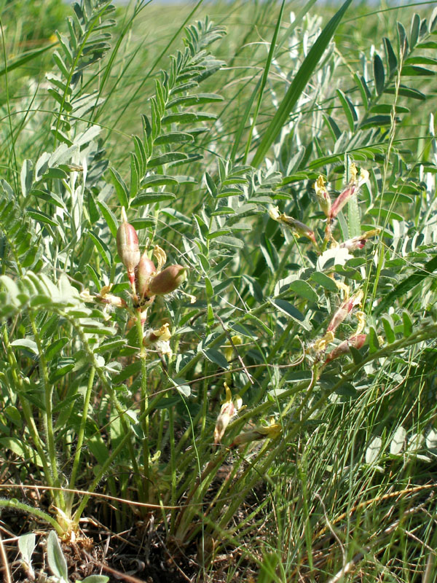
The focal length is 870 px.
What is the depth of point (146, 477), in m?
0.31
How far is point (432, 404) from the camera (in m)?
0.34
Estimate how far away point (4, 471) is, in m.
0.32
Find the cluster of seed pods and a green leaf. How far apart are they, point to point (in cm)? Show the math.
Cluster of seed pods: at (146, 267), depth ≈ 28.3 cm
Green leaf: at (194, 100), depth ≈ 33.9 cm
Difference in the image plane ≈ 6.8 cm
Depth difference = 33.9 − 28.3 = 5.6 cm
Straight-line distance = √(difference in the image plane² + depth difference²) = √(6.8² + 5.6²) = 8.8 cm
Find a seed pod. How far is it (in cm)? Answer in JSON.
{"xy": [127, 245], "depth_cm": 28.1}
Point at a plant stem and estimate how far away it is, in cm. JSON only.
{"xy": [48, 415], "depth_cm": 29.6}
